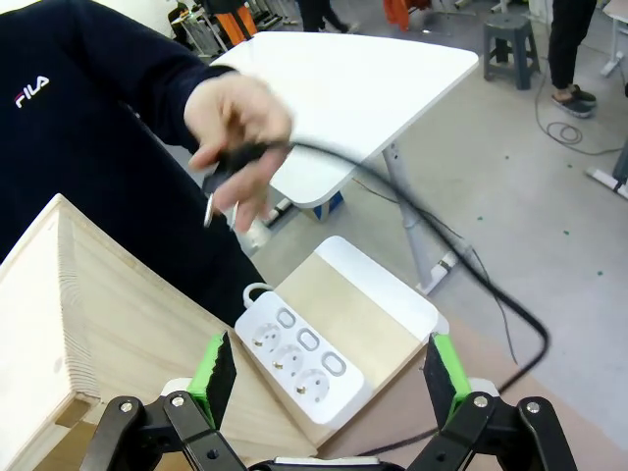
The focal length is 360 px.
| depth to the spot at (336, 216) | 6 ft. |
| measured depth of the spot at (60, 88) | 1 ft. |
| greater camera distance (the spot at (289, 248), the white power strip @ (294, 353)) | The spot at (289, 248). |
